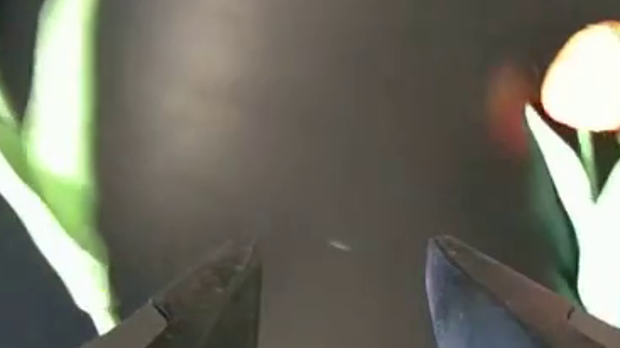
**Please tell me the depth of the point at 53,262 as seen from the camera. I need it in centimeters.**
approximately 17.5 centimetres

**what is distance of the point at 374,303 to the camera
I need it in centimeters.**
approximately 21.5 centimetres

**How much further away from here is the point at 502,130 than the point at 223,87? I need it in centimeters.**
approximately 3.7 centimetres

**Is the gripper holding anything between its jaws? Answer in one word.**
No

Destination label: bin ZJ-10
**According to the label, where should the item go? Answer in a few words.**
Bin ZJ-10

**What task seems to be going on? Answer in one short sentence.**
The task isn't clear, but the open gripper is over a dark surface with tulip-like shapes at the sides.

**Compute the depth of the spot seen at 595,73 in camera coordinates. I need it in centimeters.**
approximately 22.3 centimetres

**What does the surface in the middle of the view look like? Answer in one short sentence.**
It is a plain, dark grey-brown surface with a soft sheen.

